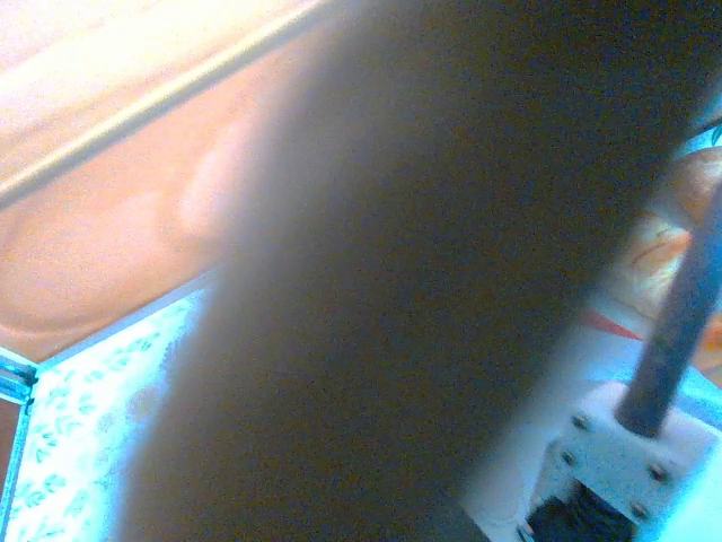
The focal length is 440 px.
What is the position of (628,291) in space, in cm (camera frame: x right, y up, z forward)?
(18.8, -1.5, 30.8)

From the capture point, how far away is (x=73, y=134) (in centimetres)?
40.3

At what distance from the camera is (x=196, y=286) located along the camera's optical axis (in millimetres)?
524

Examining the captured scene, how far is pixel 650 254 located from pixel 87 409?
0.542m

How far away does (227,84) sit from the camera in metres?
0.416

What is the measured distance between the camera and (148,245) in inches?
19.92

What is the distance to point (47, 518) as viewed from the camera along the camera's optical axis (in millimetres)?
404

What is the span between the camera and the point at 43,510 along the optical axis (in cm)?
41.1

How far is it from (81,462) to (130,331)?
0.145m

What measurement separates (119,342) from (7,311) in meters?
0.135

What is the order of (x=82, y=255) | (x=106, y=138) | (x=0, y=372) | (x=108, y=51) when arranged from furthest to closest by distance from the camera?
(x=0, y=372), (x=82, y=255), (x=106, y=138), (x=108, y=51)

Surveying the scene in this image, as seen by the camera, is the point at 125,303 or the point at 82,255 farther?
the point at 125,303

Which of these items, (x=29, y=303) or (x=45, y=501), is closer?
(x=45, y=501)

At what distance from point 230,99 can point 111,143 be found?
12.2 centimetres

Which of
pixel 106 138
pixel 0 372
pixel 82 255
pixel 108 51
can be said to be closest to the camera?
pixel 108 51

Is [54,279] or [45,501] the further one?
[54,279]

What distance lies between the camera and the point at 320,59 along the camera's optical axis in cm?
42.6

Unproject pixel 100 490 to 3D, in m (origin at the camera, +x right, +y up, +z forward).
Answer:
(-0.241, -0.204, 0.403)

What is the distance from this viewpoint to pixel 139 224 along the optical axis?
48.4cm

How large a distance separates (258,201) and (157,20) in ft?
0.664

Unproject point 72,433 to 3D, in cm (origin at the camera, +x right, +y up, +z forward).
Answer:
(-30.1, -17.0, 45.4)

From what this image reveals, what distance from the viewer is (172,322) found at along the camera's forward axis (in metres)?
0.492

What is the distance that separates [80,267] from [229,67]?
0.936ft
